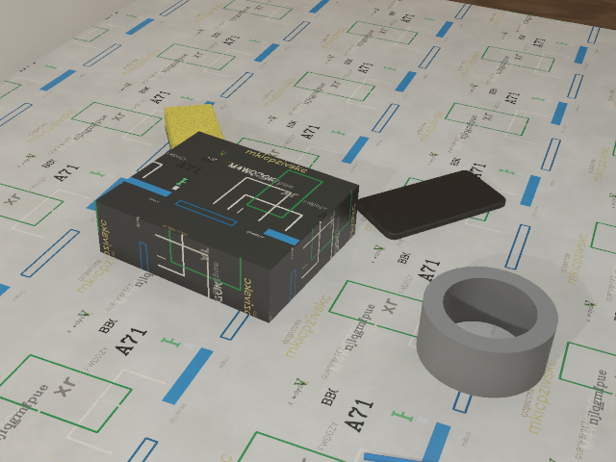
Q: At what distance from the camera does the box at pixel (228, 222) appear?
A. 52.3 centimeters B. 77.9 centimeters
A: B. 77.9 centimeters
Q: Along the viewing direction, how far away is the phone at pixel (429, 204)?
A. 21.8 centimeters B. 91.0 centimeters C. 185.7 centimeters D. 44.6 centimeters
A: B. 91.0 centimeters
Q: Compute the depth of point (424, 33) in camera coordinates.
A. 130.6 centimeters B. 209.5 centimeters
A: A. 130.6 centimeters
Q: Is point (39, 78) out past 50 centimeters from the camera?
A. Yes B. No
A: A. Yes
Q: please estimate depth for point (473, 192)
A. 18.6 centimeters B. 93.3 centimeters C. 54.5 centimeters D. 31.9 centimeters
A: B. 93.3 centimeters
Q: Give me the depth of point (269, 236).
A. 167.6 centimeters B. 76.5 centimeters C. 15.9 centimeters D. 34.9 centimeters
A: B. 76.5 centimeters
